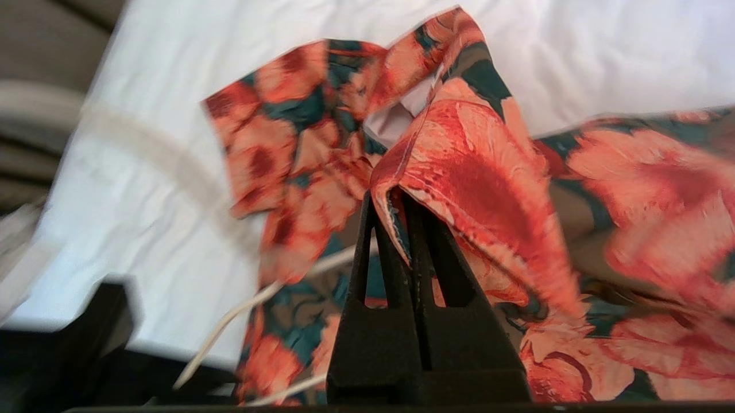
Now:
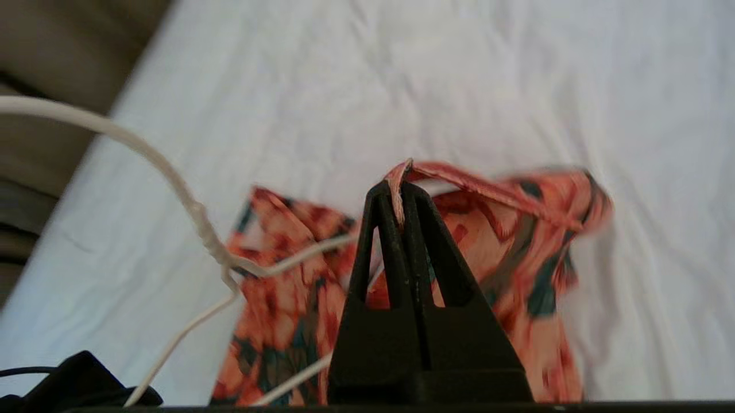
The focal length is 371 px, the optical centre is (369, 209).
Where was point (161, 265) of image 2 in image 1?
[192, 205]
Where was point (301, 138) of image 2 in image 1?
[369, 36]
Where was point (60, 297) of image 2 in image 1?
[81, 236]
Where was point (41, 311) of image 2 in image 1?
[62, 251]
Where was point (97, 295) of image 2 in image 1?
[121, 237]
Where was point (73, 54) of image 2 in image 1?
out of view
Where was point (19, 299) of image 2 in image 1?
[39, 236]
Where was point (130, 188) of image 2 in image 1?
[150, 105]
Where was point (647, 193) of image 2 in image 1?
out of view
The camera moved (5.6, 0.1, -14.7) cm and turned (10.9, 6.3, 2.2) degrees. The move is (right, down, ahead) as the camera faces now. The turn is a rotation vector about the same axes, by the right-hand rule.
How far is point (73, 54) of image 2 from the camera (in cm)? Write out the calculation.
In image 1: out of view, so can't triangulate
Depth by eye ~ 109.2 cm
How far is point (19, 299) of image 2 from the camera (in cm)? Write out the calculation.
In image 1: (39, 236)
Lens distortion: small
Without the rotation = (39, 236) rotated by (-10.9, -6.3, -2.2) degrees = (-55, 332)
Parallax in x = -55 - 19 = -74 px
Pixels from centre = -55 - 369 = -424 px
Depth = (focal length * move right - pixels from centre * move ahead) / parallax = (371 * 5.6 - (-424) * (-14.7)) / (-74) = (2077.6 - 6232.8) / (-74) = -4155.2 / (-74) = 56.2 cm
